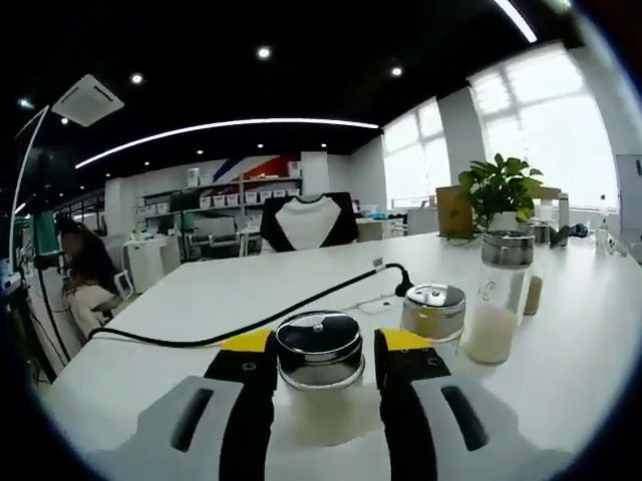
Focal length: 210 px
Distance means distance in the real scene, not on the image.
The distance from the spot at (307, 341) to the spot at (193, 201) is 3.682 metres.
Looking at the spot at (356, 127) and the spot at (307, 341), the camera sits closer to the spot at (307, 341).
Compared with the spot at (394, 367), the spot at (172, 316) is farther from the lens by 0.201 metres.
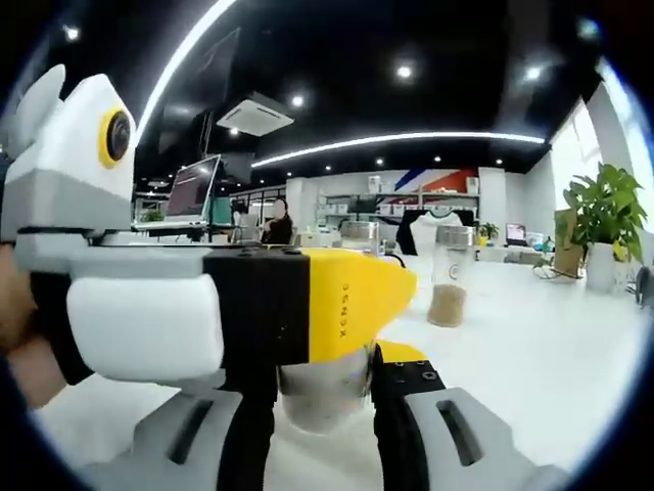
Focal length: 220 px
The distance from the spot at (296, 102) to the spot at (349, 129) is 1.330 metres.
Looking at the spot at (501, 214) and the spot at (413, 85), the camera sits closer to the spot at (413, 85).
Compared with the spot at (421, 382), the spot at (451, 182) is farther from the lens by 4.306 metres.
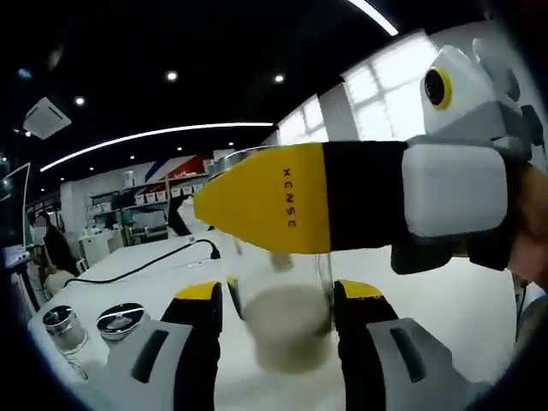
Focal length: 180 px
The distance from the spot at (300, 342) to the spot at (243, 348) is 0.101 metres.
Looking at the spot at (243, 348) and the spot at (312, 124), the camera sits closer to the spot at (243, 348).
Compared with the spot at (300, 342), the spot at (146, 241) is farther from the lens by 3.320 metres.
